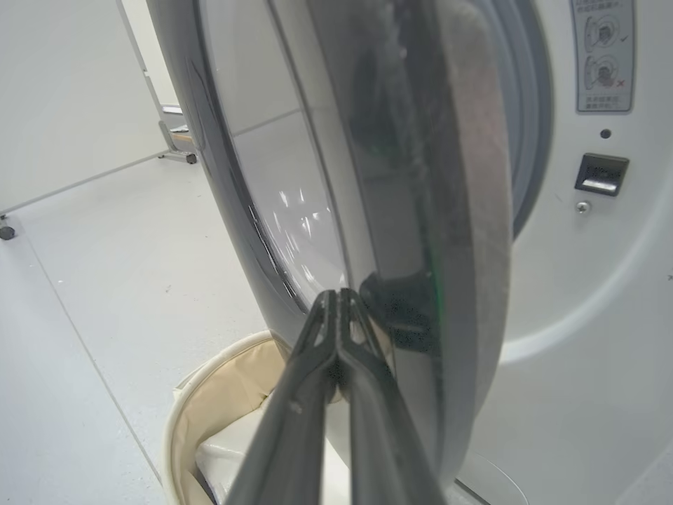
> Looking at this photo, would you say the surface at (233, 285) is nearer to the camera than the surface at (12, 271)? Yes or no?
yes
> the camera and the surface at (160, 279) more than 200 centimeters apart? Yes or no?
no
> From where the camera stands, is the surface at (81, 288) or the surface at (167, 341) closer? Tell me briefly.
The surface at (167, 341) is closest.
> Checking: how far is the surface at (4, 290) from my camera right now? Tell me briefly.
Depth: 103.7 centimeters.
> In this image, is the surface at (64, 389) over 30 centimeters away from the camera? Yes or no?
yes
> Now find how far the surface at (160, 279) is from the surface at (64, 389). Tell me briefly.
About 37.3 centimeters apart.
